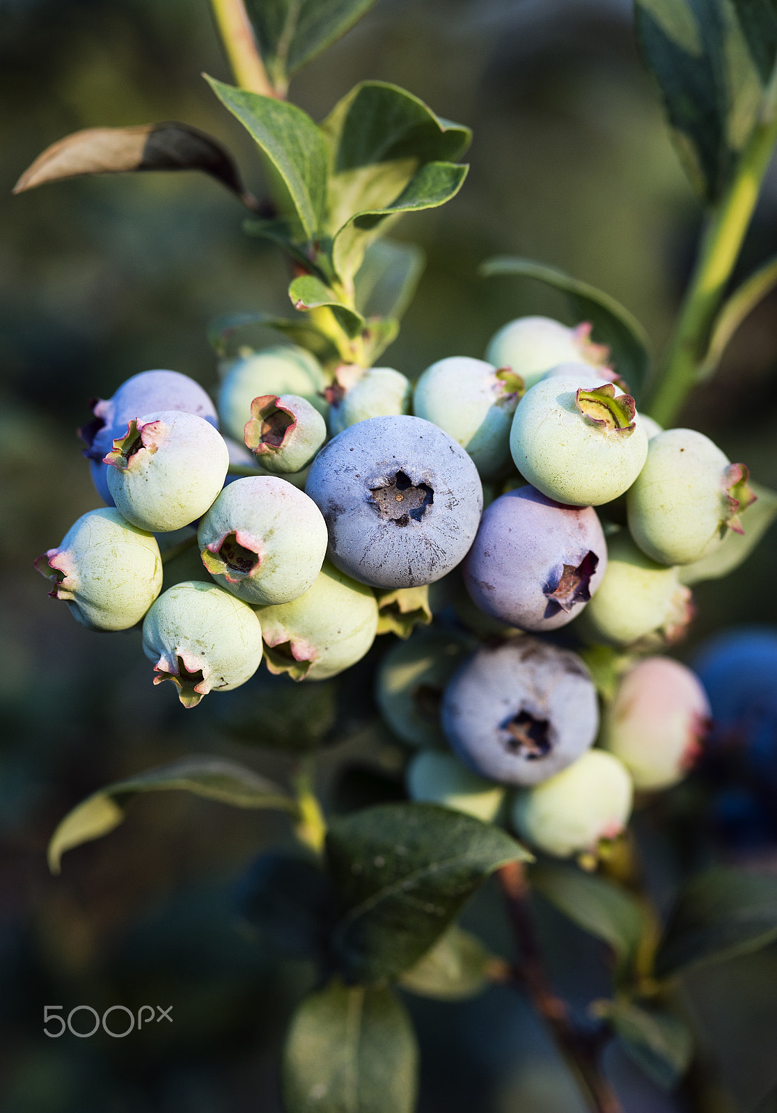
object width the blueberry cluster at [427, 556]:
2.3 inches.
estimated 3D distance, the unripe pale green blueberry at [686, 498] to the ripe blue blueberry at [396, 500]:
1.1 inches.
required jaw opening for the ripe blue blueberry at [396, 500]:
0.6 inches.
the unripe pale green blueberry at [686, 498] width (real):
0.5 inches.
